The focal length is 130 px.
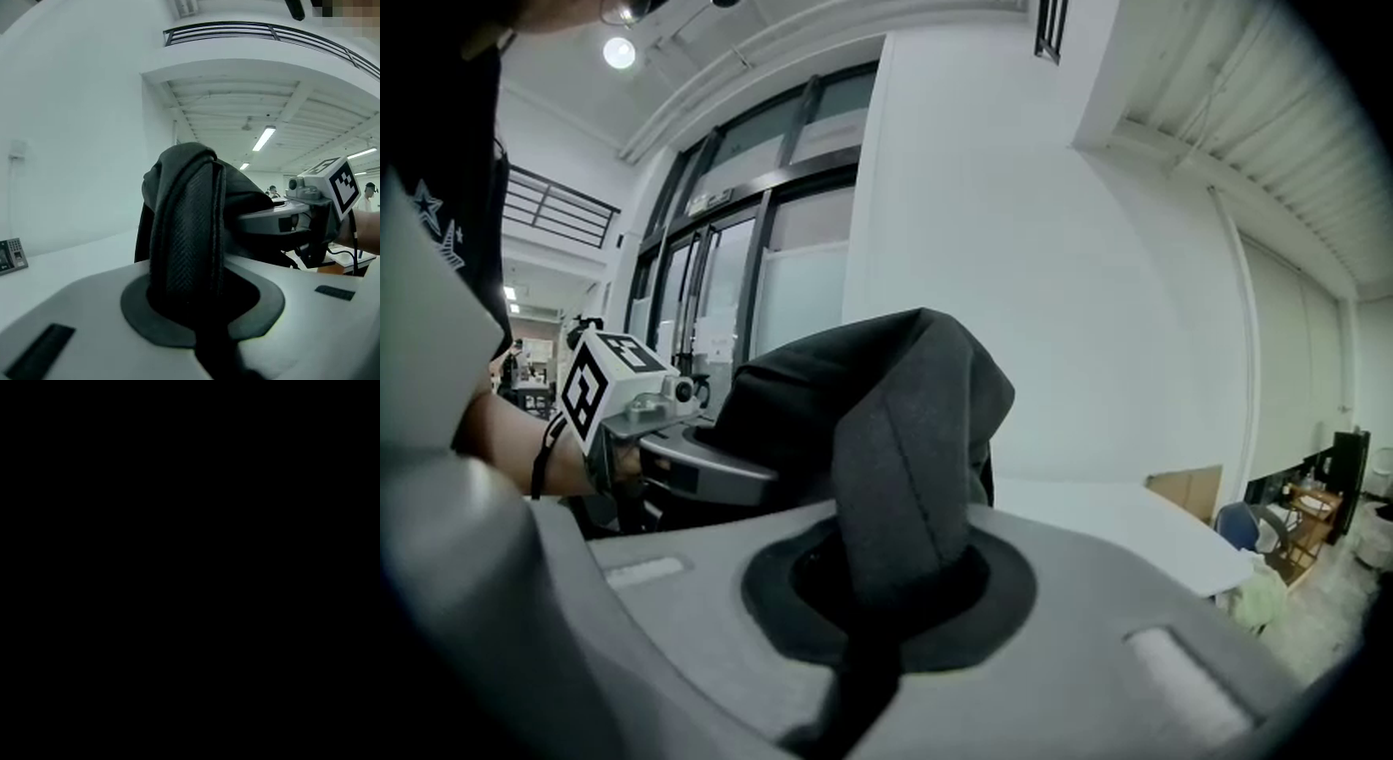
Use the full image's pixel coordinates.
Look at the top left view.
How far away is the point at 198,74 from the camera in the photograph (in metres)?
1.170

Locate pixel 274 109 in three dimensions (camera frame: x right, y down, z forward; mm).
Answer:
(1512, -1474, 1834)

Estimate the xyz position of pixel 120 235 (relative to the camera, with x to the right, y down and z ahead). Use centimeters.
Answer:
(-55.4, 35.5, 91.5)

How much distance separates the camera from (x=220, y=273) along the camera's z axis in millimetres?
67

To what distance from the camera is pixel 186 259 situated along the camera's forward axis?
0.220 feet

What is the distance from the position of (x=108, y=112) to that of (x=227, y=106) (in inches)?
78.71

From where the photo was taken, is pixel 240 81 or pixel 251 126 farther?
pixel 251 126

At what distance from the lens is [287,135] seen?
262.1cm

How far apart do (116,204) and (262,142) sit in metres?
3.018

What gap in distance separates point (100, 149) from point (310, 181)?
1.143 meters

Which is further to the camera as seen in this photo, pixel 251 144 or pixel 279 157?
pixel 279 157

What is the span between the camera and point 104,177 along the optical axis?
0.905 meters

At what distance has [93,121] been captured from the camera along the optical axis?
2.438ft

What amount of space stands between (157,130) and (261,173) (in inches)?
178.10

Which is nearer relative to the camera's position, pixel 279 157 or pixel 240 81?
pixel 240 81

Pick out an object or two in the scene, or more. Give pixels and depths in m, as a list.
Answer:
- black ribbed shoulder strap (187, 230): 0.069 m

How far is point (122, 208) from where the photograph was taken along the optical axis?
1101 millimetres

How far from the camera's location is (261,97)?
1.639 meters
